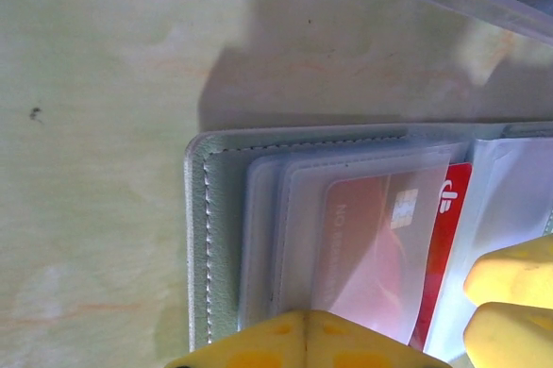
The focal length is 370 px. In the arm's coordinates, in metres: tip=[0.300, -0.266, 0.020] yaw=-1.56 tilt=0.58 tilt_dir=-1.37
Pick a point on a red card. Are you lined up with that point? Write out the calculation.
Red card: at (454, 191)
Going straight down, the gripper lands at: (306, 307)
Error right in the image ≈ 0.049 m
Error up in the image ≈ 0.022 m
Image right, in the arm's axes = (cos(yaw), sin(yaw)) = (cos(-1.56), sin(-1.56)) = (0.011, -1.000)
Image up, in the arm's axes = (-sin(yaw), cos(yaw)) = (1.000, 0.011)
Move = error right × image right + error up × image up = 0.049 × (0.011, -1.000) + 0.022 × (1.000, 0.011) = (0.023, -0.049) m
New position = tip + move = (0.300, -0.266) + (0.023, -0.049) = (0.323, -0.315) m
Distance to move = √(0.023² + (-0.049)²) = 0.054 m
Lined up (within 0.02 m)? 0.054 ≥ 0.02, so no
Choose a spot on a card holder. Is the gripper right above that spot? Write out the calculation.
Card holder: at (219, 158)
Going straight down, the gripper lands at: (306, 307)
Error right in the image ≈ -0.019 m
Error up in the image ≈ 0.042 m
Image right, in the arm's axes = (cos(yaw), sin(yaw)) = (cos(-1.56), sin(-1.56)) = (0.011, -1.000)
Image up, in the arm's axes = (-sin(yaw), cos(yaw)) = (1.000, 0.011)
Move = error right × image right + error up × image up = -0.019 × (0.011, -1.000) + 0.042 × (1.000, 0.011) = (0.042, 0.019) m
New position = tip + move = (0.300, -0.266) + (0.042, 0.019) = (0.342, -0.247) m
Distance to move = √(0.042² + 0.019²) = 0.046 m
Lined up (within 0.02 m)? 0.046 ≥ 0.02, so no
